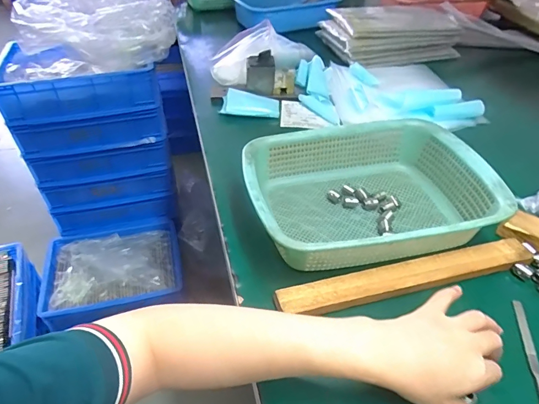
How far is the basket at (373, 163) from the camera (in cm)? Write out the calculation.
Opposite edges: (254, 209), (499, 174)
Actual size ≈ 32.5 cm
Size in pixels = √((499 − 254)² + (209 − 174)²) = 247 px
Focal length ≈ 390 px
Depth = focal length × actual size / size in pixels = 390 × 32.5 / 247 = 51.3 cm
